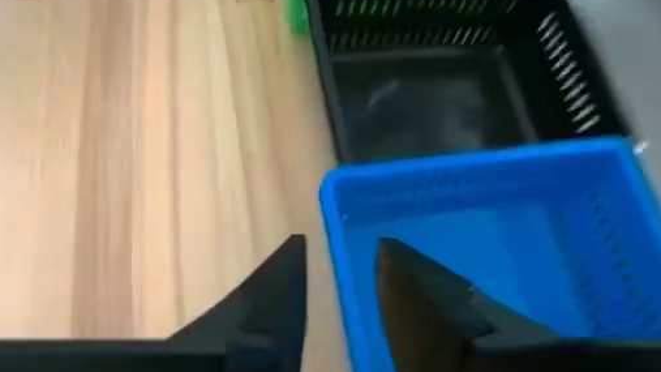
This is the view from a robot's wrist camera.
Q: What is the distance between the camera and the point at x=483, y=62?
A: 28.3 cm.
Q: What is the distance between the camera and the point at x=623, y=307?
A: 21.7 cm.
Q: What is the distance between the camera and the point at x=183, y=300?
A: 21.6 cm.
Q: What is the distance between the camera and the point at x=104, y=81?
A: 24.0 cm.
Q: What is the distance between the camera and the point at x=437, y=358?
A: 7.2 cm.
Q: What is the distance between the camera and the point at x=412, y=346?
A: 8.2 cm.
